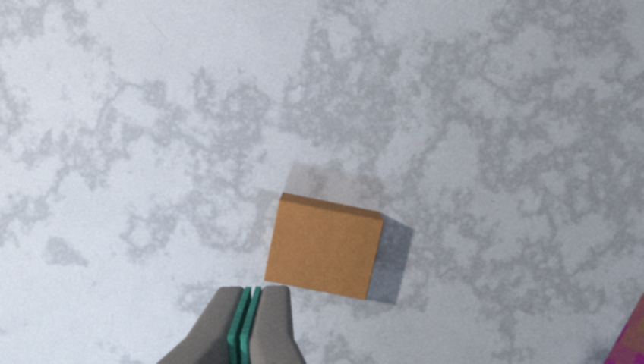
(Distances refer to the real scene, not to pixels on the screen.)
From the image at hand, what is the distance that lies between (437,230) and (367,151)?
0.074m

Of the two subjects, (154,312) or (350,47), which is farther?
(154,312)

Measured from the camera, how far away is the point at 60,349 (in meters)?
0.348

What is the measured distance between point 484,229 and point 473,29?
13.6 centimetres

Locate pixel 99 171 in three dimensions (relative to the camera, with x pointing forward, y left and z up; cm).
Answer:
(32.9, 15.2, 0.7)

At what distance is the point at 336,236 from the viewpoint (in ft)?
1.011

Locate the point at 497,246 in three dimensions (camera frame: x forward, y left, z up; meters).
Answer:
(0.341, -0.124, -0.045)

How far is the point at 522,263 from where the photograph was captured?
1.124 ft

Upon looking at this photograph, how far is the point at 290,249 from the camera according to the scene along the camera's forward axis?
1.014ft

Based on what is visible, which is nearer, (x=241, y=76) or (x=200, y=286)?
(x=241, y=76)

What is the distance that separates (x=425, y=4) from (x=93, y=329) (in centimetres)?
32.3

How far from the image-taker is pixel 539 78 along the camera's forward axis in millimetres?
323

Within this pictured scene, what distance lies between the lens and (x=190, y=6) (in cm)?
31.3

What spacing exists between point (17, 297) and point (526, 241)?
1.192 ft

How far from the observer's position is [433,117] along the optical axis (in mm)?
326

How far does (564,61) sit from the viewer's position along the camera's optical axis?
322 mm
